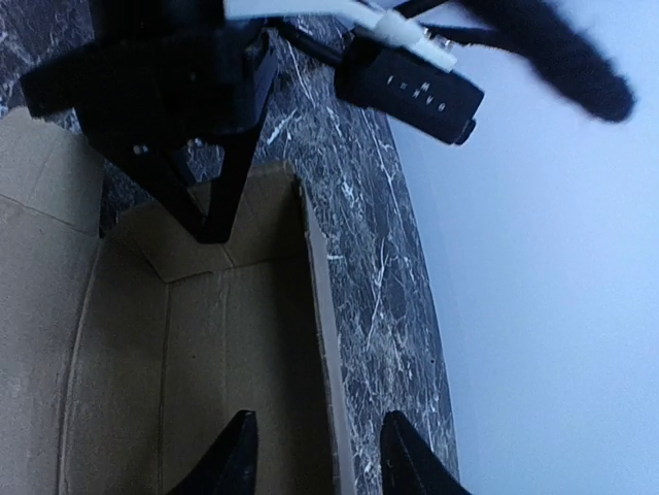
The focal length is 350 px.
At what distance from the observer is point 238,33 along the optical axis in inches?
2.77

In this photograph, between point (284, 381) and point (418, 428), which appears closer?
point (284, 381)

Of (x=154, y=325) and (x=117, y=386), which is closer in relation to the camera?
(x=117, y=386)

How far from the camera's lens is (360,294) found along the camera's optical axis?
39.6 cm

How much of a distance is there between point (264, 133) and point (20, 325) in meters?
0.276

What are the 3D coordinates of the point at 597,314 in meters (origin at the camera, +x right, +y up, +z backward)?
(0.479, -0.112, -0.470)

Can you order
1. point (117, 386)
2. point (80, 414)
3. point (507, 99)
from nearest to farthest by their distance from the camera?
point (80, 414), point (117, 386), point (507, 99)

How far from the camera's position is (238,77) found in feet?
0.246

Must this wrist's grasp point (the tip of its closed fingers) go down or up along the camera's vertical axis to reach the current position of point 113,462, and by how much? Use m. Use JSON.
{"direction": "down", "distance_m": 0.031}

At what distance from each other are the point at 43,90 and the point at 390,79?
3.95 inches

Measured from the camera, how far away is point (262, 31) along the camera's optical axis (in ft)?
0.290

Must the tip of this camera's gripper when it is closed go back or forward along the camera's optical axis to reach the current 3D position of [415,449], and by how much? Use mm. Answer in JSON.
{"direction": "back", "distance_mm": 23}

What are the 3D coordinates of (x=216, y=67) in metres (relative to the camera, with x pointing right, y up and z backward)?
(-0.023, 0.040, -0.069)

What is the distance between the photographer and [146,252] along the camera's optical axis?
173 millimetres

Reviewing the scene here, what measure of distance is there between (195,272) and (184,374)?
56 millimetres

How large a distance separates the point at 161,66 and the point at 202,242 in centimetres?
10.5

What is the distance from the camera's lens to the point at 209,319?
0.174m

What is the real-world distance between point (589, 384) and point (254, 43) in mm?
696

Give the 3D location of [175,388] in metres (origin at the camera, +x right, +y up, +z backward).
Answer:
(-0.071, -0.068, -0.154)

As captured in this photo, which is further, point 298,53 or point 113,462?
point 298,53

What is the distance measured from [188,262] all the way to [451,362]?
0.580m

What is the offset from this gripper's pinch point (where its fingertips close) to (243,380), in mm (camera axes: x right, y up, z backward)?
(-36, -8, -59)

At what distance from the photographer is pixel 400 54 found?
95 mm

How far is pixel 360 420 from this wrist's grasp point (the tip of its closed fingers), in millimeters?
273

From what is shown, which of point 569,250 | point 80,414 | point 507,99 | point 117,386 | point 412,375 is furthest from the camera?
point 507,99

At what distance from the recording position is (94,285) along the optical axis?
13.0cm

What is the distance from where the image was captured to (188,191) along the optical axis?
5.87 inches
